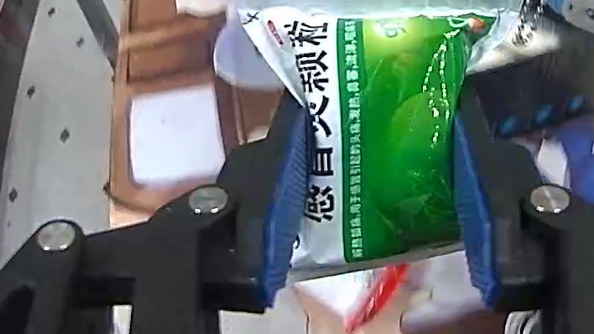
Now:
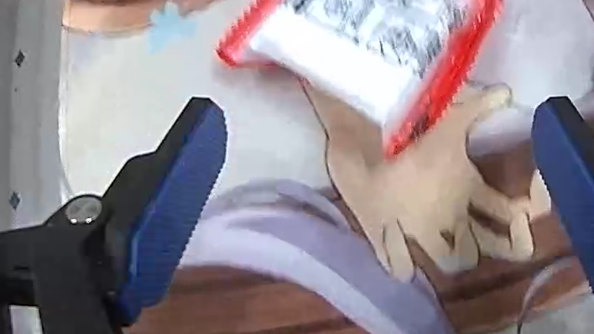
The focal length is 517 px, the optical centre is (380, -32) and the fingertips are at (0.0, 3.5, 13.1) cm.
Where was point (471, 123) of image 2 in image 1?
[404, 312]
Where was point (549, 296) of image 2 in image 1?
out of view
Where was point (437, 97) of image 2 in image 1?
[380, 297]
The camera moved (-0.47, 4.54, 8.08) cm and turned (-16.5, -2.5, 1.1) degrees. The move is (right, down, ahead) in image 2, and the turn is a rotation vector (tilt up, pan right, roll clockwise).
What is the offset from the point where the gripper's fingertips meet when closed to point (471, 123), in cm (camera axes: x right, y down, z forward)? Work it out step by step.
Same point in image 1: (404, 312)
Lens distortion: noticeable, but triangulation still works here
Corrected for the turn = (404, 312) rotated by (16.5, 2.5, -1.1) degrees = (427, 127)
Parallax in x = 427 − 471 = -44 px
Pixels from centre = 427 − 380 = 47 px
Depth = (focal length × move right − pixels from centre × move ahead) / parallax = (517 × (-0.47) − 47 × 8.08) / (-44) = (-242.99 − 379.76) / (-44) = -622.75 / (-44) = 14.2 cm
Right of the camera ≈ 2.6 cm
Down from the camera ≈ 4.5 cm
Offset = (right, down, depth) − fingertips = (2.6, 4.5, 14.2) − (0.0, 3.5, 13.1) = (2.6, 1.0, 1.1) cm
Between the fingers? maybe
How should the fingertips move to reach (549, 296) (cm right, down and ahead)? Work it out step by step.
Same point in image 1: out of view, so can't triangulate
Depth by eye ≈ 11.5 cm
Right of the camera ≈ 4.7 cm
Down from the camera ≈ 9.0 cm
Offset = (right, down, depth) − fingertips = (4.7, 9.0, 11.5) − (0.0, 3.5, 13.1) = (4.7, 5.5, -1.6) cm
Between the fingers? no
